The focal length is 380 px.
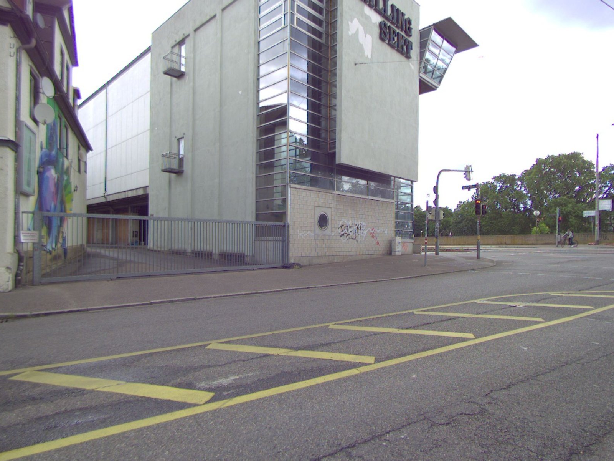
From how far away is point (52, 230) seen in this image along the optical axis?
1457 cm

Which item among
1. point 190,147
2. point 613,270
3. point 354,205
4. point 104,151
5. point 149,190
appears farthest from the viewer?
point 104,151

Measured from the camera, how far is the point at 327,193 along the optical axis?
64.8 feet

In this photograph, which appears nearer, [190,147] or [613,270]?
[613,270]

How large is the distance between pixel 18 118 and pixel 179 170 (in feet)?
47.0

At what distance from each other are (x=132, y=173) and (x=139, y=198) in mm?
4745

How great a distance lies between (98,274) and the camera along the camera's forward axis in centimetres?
1132

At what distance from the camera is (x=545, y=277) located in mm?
12025

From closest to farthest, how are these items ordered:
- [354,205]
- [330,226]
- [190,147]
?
[330,226]
[354,205]
[190,147]

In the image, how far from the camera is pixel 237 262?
17.7m

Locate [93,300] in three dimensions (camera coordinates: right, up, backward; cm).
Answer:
(-480, -152, -825)

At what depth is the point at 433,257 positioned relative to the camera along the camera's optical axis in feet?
65.4

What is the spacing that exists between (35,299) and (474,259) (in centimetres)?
1853

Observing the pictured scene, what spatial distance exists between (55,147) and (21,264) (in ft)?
21.9

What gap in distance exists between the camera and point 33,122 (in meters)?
11.8

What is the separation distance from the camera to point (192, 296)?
9.34 m

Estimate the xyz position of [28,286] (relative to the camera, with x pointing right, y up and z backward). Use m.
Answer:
(-7.23, -1.40, -9.47)

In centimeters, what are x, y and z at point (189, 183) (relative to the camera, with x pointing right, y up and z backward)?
(-728, 279, -2305)

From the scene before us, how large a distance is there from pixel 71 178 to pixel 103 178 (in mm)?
20689

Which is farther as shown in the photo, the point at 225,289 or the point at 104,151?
the point at 104,151

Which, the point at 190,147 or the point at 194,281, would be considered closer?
the point at 194,281

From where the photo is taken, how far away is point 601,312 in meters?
7.22

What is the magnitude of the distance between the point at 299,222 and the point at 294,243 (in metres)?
1.04
